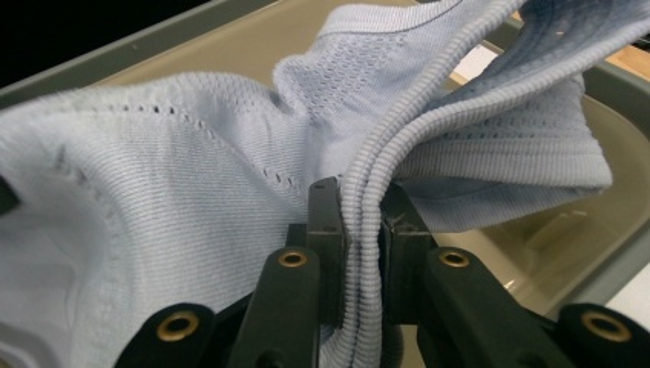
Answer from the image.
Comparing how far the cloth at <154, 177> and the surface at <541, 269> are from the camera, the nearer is the cloth at <154, 177>.
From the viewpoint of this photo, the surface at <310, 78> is 10.8 cm away.
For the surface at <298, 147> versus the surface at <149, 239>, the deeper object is the surface at <298, 147>.
